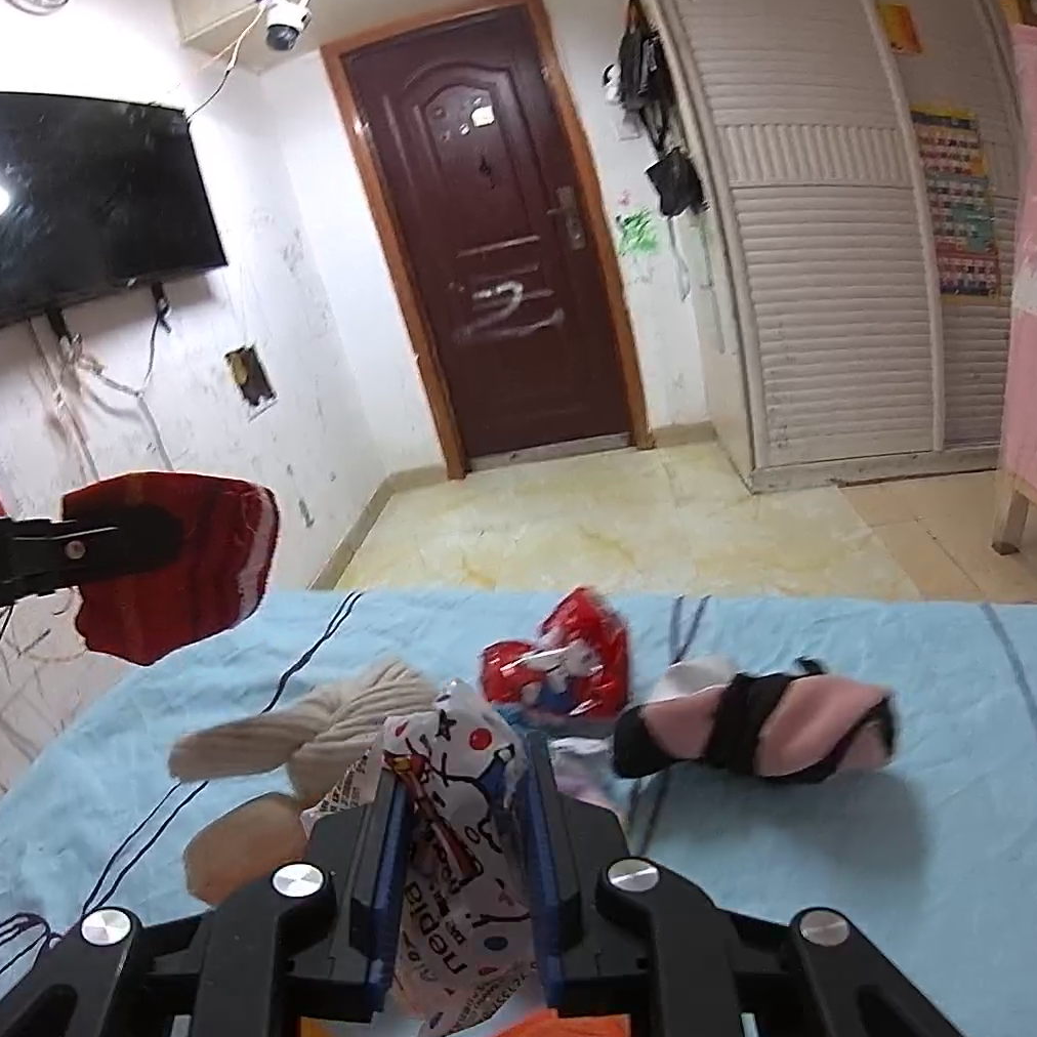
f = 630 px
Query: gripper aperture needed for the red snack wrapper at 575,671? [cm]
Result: I'd estimate 6.1 centimeters.
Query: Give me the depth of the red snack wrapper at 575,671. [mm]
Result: Maybe 248 millimeters.
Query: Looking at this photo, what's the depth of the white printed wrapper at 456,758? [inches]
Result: Its depth is about 4.3 inches.
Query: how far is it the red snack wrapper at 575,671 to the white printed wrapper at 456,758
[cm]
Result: I get 14.7 centimeters.
